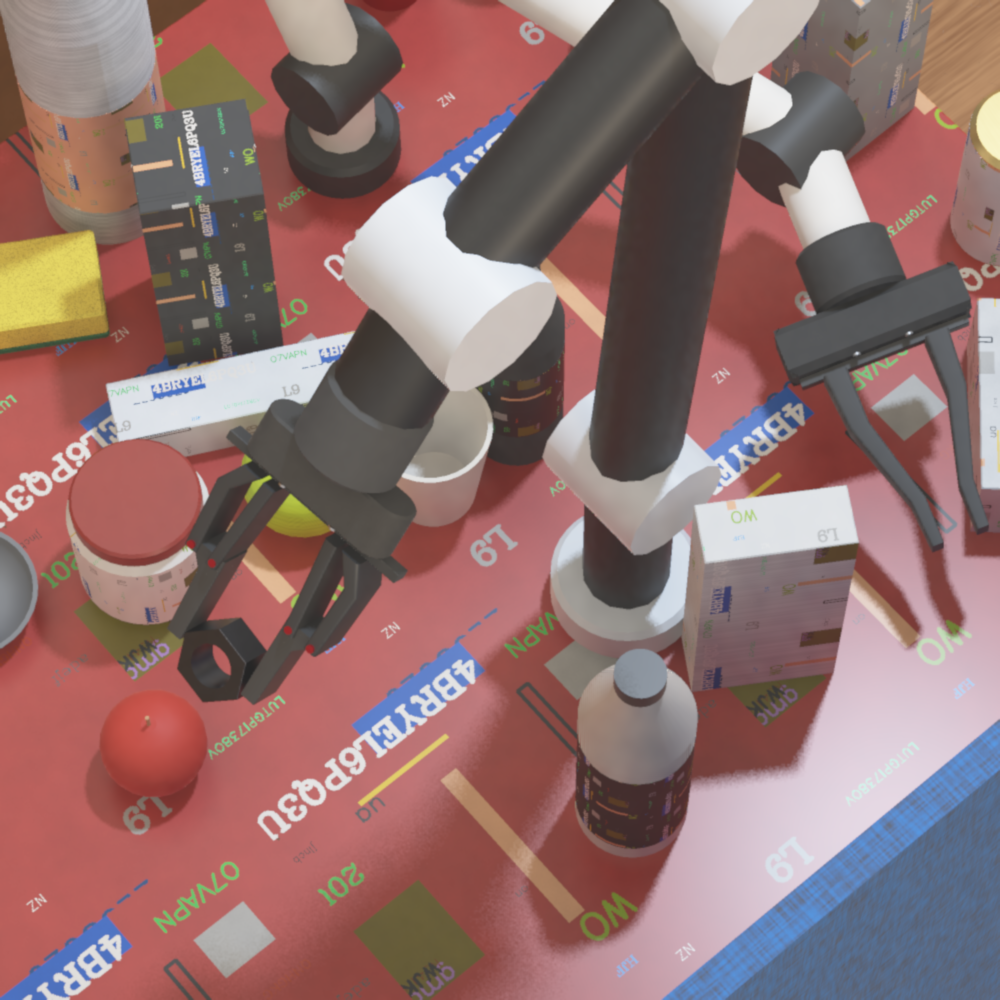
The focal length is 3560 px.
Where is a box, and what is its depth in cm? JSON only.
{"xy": [768, 587], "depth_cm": 206.8}
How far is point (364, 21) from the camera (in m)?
2.259
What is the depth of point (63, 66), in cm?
214.7
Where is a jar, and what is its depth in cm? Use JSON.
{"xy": [135, 528], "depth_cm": 214.0}
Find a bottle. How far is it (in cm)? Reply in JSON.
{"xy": [634, 755], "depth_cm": 201.5}
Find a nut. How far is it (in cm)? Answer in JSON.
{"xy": [205, 666], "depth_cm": 185.0}
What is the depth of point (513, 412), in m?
2.198
